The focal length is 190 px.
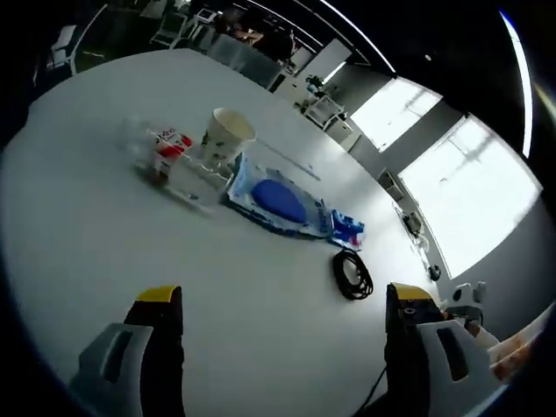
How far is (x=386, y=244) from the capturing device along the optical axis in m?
0.600

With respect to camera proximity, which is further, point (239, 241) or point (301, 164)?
point (301, 164)

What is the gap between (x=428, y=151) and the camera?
1991 mm

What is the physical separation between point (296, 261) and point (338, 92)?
19.501 ft

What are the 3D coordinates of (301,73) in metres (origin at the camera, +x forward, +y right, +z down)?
(4.324, 0.640, -3.941)

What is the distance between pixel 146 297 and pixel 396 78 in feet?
16.805

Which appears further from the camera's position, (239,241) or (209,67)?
(209,67)

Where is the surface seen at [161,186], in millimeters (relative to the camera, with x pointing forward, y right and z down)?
(196, -144, -27)

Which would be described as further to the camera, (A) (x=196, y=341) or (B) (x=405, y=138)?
(B) (x=405, y=138)

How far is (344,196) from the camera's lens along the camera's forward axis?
569mm

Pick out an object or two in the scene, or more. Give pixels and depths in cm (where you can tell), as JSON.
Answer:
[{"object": "blue tissue pack", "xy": [348, 231], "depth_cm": 40.6}, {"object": "round white table", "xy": [103, 235]}, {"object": "coiled black cable", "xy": [352, 273]}, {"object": "long pale strip", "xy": [292, 159], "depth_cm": 47.2}, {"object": "paper cup", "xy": [227, 132], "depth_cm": 20.6}, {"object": "red label", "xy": [167, 154], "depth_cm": 16.7}]

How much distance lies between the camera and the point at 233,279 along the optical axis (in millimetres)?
192

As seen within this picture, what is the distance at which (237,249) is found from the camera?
0.220 metres

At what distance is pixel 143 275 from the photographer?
0.130 m

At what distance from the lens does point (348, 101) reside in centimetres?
412.7

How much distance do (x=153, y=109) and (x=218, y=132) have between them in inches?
7.43

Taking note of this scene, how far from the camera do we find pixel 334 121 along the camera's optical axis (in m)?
3.000

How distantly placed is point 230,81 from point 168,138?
1.915 feet
